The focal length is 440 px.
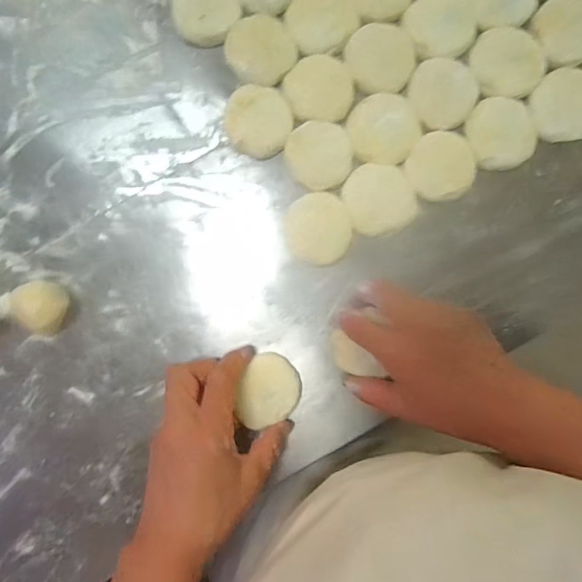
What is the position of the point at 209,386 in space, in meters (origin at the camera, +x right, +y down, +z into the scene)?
(-0.063, 0.073, 0.338)

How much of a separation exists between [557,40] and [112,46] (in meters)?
0.381

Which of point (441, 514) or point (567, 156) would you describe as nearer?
point (441, 514)

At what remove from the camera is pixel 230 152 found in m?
0.385

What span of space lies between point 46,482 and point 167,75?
0.383 metres

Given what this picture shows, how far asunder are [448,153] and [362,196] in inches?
3.16

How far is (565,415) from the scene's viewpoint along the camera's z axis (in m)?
0.297

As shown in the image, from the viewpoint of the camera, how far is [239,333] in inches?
15.49

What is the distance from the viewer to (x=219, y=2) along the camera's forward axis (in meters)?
0.364

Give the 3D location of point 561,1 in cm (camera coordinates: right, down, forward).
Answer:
(22.8, -24.4, 36.4)

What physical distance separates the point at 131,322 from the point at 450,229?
0.298 m

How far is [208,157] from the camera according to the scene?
0.387 meters

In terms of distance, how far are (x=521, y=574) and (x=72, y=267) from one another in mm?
383

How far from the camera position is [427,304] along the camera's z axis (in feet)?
1.077

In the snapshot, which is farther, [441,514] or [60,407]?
[60,407]

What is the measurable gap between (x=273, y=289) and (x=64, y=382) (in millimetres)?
207

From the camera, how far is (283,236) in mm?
388

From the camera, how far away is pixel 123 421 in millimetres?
398

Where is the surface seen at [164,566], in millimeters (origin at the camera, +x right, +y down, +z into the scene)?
(-86, 188, 304)

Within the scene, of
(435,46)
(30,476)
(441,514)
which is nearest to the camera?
(441,514)

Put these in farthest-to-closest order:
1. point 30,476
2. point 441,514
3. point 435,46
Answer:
point 30,476, point 435,46, point 441,514

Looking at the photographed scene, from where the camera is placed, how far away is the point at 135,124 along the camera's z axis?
38.1 centimetres

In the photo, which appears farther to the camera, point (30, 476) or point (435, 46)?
point (30, 476)
